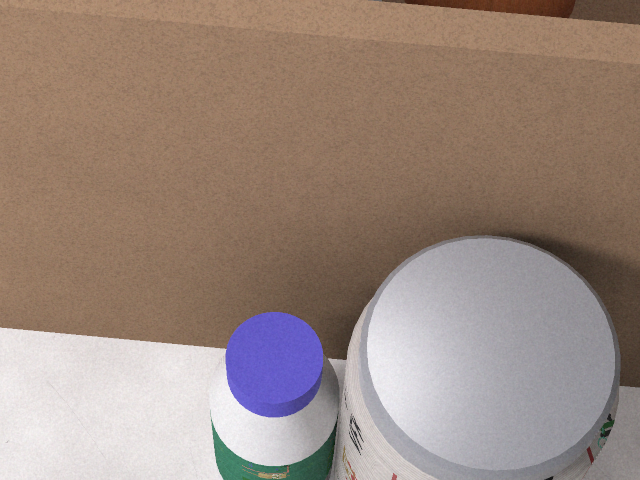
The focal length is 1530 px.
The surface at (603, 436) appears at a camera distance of 0.456m.
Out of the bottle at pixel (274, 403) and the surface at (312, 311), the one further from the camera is the surface at (312, 311).
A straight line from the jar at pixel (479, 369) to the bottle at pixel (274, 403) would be 0.064m long.
